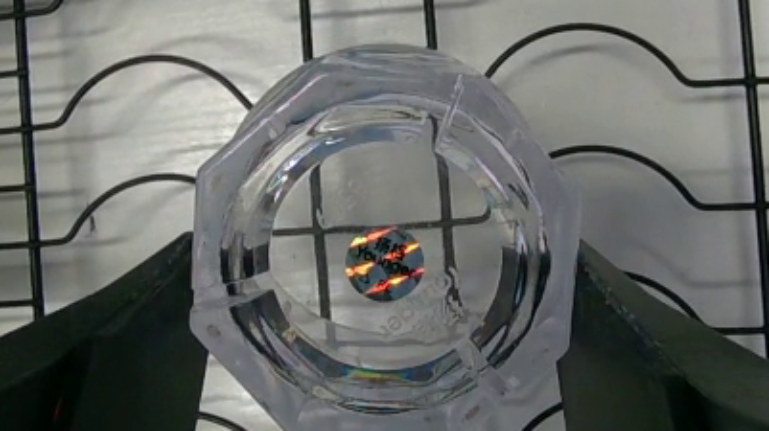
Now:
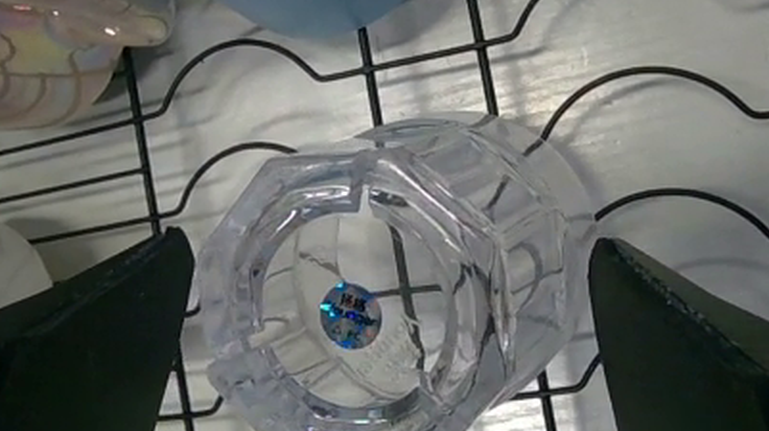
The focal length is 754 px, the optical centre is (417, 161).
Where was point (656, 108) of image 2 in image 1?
[592, 67]
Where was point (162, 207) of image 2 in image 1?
[35, 120]
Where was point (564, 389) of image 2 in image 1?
hidden
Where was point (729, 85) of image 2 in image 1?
[666, 51]
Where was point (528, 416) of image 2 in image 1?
hidden
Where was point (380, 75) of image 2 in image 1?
[313, 0]
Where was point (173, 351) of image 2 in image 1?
on the gripper
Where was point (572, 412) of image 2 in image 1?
hidden
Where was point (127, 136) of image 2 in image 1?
out of view
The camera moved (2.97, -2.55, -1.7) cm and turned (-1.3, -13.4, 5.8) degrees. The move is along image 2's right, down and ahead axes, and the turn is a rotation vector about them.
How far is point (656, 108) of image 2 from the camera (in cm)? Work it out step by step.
Same point in image 1: (592, 67)
Lens distortion: small
With the camera's turn undone = (592, 67) rotated by (1.3, 13.4, -5.8) degrees = (780, 12)
Disparity in x = 780 − 656 = 124 px
Pixels from centre = 780 − 417 = 363 px
Depth = (focal length × move right − pixels from centre × move ahead) / disparity = (754 × 2.97 − 363 × (-1.7)) / 124 = (2239.38 − (-617.1)) / 124 = 2856.48 / 124 = 23.0 cm
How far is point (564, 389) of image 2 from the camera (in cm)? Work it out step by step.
Same point in image 1: hidden, so can't triangulate
Estimated depth ≈ 23.7 cm
